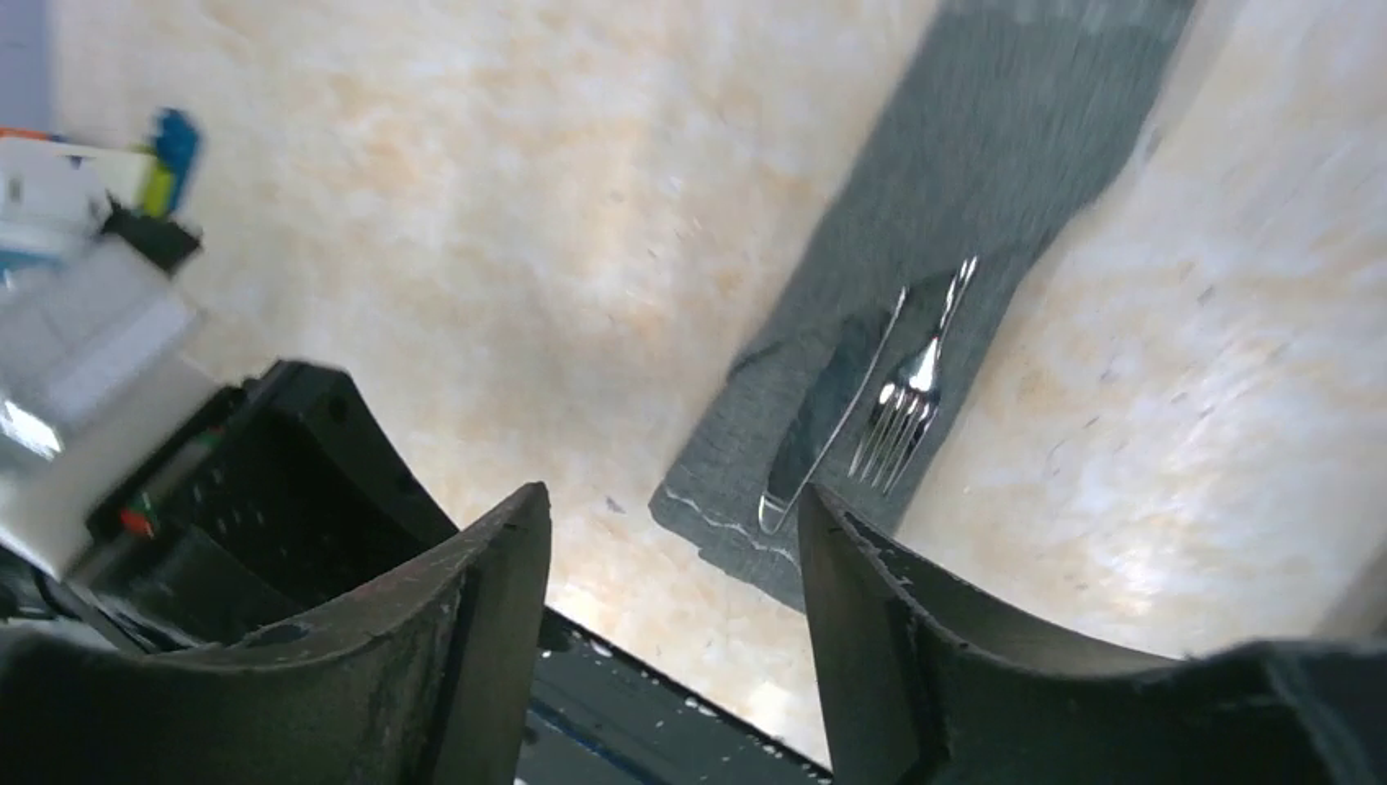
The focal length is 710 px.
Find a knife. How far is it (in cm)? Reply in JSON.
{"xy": [834, 393], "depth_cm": 28.3}
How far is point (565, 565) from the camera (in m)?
0.396
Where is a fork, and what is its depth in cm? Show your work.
Pixel: (908, 399)
Edge pixels: (868, 483), (976, 266)
Apparent size = √((976 − 868)² + (483 − 266)²) = 242 px
Actual size ≈ 9.6 cm
Distance from the camera = focal length × actual size / apparent size = 710 × 9.6 / 242 = 28.2 cm
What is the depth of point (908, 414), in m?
0.278
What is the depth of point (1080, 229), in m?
0.260
